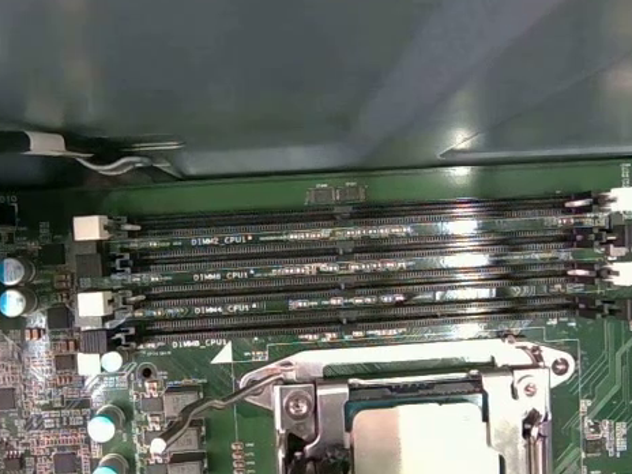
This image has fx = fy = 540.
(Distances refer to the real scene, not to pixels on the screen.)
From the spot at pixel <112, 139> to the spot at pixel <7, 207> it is six centimetres.
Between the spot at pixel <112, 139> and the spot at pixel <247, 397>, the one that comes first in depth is the spot at pixel <112, 139>.
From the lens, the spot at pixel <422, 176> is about seventeen centimetres away.
